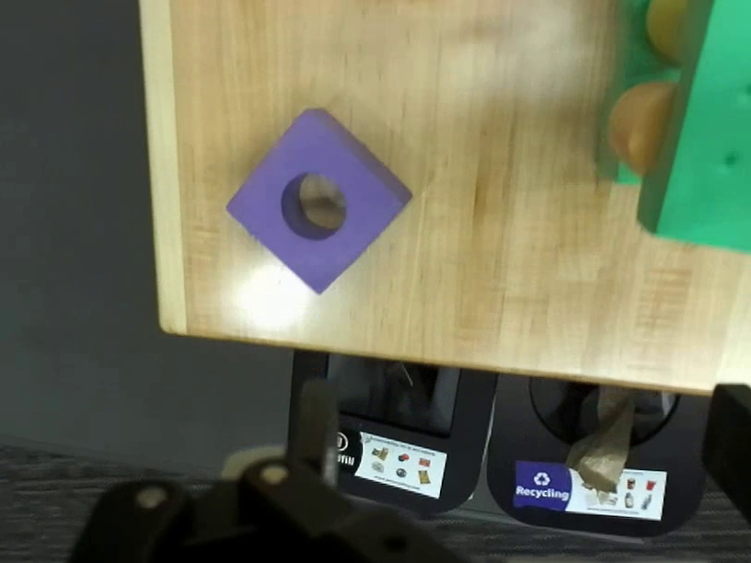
1. Before I do anything, I need to know how wide the purple block at (318, 148) is.
A: 11.0cm
B: 3.4cm
C: 5.1cm
D: 7.5cm
D
